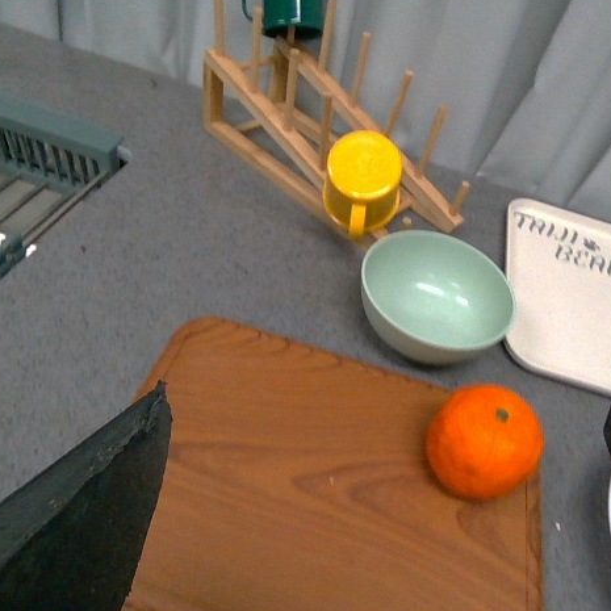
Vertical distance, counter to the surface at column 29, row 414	0.0 inches
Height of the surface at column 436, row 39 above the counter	5.9 inches
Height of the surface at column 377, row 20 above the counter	5.9 inches
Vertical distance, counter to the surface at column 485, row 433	2.9 inches
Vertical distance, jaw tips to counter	10.2 inches
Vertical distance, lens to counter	13.5 inches
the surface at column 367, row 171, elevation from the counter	4.0 inches
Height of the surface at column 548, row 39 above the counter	7.0 inches
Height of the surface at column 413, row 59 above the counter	4.8 inches
